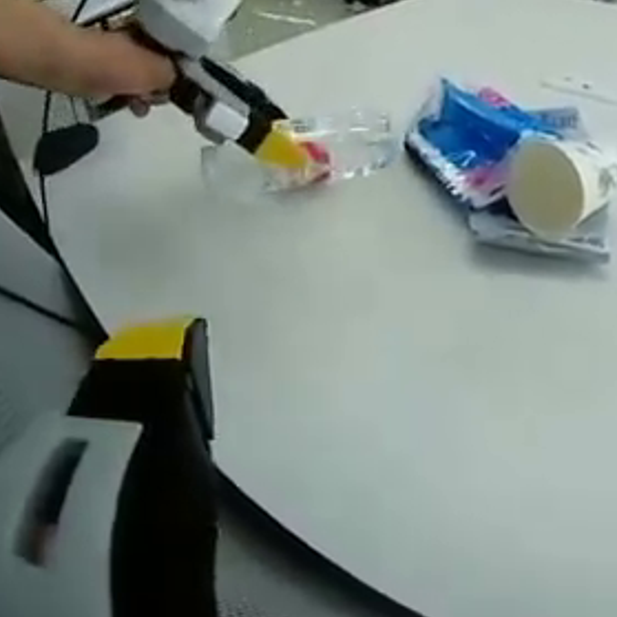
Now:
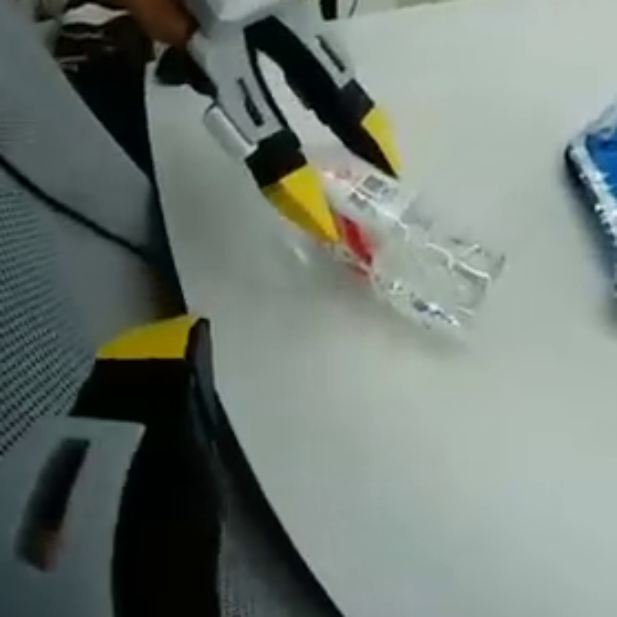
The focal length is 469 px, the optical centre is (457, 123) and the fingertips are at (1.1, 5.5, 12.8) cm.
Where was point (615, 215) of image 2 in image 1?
[458, 178]
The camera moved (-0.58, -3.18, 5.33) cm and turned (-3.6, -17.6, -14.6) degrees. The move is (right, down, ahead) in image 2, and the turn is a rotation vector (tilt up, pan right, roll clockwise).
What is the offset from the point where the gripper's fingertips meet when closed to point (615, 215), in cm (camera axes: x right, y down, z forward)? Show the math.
In image 1: (458, 178)
Lens distortion: too large to triangulate
Depth ≈ 32.2 cm
Right of the camera ≈ 11.5 cm
Down from the camera ≈ 6.7 cm
From the fingertips = (right, down, depth) - fingertips = (11.5, 6.7, 32.2) - (1.1, 5.5, 12.8) = (10.4, 1.2, 19.4) cm
If I closed now, would that point be between the fingertips? no
